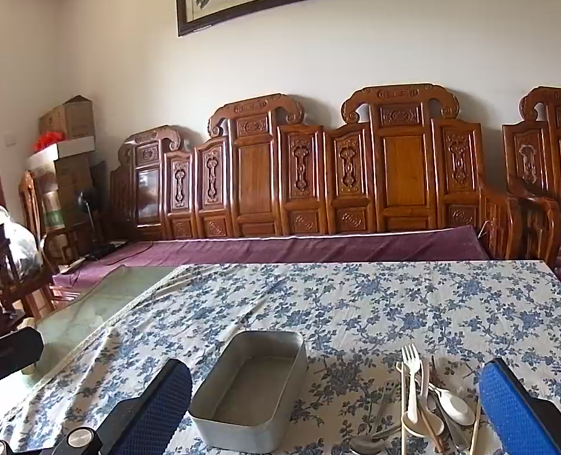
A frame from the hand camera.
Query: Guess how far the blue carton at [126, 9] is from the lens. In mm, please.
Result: Not in the image
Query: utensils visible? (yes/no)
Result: Yes
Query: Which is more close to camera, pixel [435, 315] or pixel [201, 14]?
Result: pixel [435, 315]
